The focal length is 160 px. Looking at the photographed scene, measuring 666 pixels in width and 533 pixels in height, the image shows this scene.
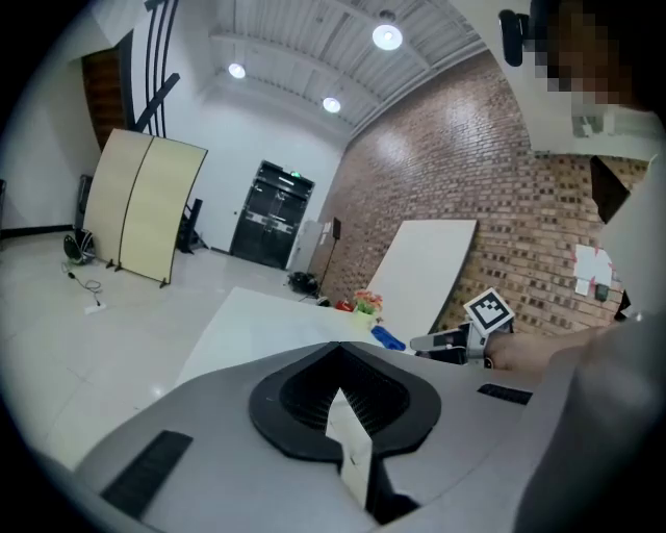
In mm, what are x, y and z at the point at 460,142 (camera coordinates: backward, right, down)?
(-1305, 1501, -1485)

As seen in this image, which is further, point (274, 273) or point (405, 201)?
point (274, 273)

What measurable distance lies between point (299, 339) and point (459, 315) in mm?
1277

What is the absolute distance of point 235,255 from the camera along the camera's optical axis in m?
4.631

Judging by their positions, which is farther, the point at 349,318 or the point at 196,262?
the point at 196,262

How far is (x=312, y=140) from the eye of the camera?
15.589 feet

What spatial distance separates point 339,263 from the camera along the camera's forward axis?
3111 mm

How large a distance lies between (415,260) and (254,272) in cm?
379.2

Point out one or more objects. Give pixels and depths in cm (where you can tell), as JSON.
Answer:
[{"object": "folding screen", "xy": [146, 203]}, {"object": "table", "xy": [246, 323], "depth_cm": 47.1}]

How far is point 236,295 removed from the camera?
2.070 ft

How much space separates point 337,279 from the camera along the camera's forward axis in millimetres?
2997

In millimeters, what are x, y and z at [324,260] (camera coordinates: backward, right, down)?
(-3838, -291, -100)

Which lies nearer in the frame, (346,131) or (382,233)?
(382,233)

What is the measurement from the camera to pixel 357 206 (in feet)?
10.305

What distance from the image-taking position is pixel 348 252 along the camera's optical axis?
294.4 centimetres

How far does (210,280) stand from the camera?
230.4cm

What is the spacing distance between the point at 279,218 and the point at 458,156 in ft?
16.344

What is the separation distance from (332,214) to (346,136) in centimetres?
360.9
